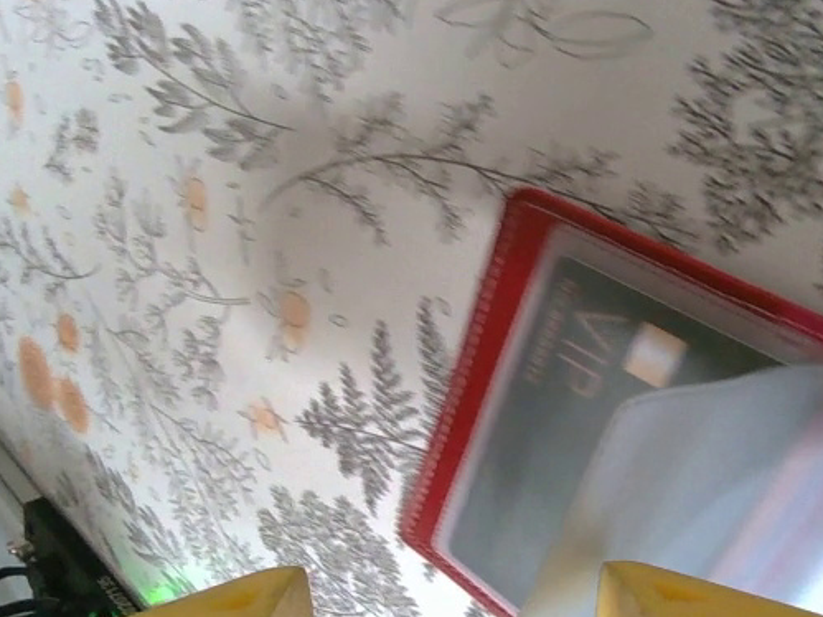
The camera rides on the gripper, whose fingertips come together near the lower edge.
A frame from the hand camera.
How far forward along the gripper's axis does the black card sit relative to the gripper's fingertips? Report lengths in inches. approx. 2.0 inches
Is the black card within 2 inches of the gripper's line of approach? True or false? true
